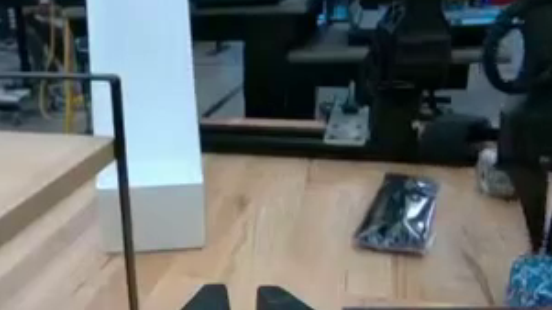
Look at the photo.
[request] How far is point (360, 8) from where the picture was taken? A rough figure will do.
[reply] 127 centimeters
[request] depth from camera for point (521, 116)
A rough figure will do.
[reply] 43 centimeters
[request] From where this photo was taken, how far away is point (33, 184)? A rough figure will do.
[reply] 25 centimeters
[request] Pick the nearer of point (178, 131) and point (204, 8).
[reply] point (178, 131)
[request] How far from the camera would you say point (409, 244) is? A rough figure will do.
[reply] 52 centimeters
